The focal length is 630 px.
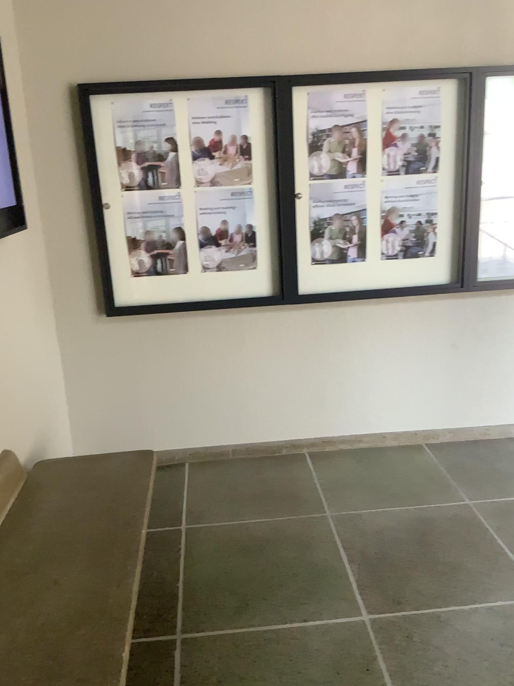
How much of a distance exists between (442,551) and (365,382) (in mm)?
1139

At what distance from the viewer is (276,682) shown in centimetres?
204

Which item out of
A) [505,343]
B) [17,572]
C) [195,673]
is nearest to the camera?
[17,572]

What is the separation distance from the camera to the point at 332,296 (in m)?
3.41

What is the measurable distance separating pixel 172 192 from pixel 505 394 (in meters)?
2.18

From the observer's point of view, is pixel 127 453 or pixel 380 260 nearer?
pixel 127 453

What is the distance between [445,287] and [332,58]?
4.35ft

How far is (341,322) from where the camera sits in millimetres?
3463

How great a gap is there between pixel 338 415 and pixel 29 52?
2.43 meters

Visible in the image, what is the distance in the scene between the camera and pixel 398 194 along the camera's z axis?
3.28 meters

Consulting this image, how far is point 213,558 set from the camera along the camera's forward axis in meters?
2.68

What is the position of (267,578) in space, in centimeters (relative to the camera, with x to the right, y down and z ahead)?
(4, 94, 254)

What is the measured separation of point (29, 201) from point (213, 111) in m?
1.00

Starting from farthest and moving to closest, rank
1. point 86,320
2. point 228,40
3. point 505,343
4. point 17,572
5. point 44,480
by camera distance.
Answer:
point 505,343
point 86,320
point 228,40
point 44,480
point 17,572

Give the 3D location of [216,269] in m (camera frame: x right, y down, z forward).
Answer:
(-0.21, -0.39, 3.32)

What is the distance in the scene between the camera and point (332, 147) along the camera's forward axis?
10.5 feet

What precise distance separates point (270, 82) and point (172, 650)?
8.23 feet

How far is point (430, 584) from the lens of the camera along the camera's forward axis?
2.46m

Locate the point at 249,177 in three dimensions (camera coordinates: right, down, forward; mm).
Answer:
(-38, -837, 3190)

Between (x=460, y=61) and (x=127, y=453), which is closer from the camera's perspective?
(x=127, y=453)

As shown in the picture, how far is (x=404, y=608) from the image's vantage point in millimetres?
2336

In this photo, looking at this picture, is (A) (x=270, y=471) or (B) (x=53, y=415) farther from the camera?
(A) (x=270, y=471)

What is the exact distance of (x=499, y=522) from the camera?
2832mm
